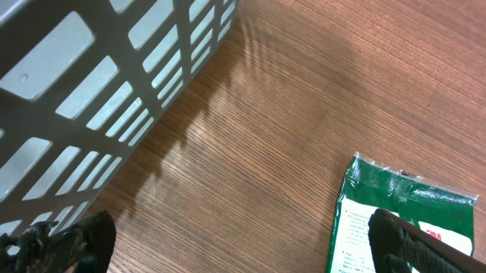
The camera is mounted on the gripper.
[INFO] the green package offset left or right (inches): right by 7.3
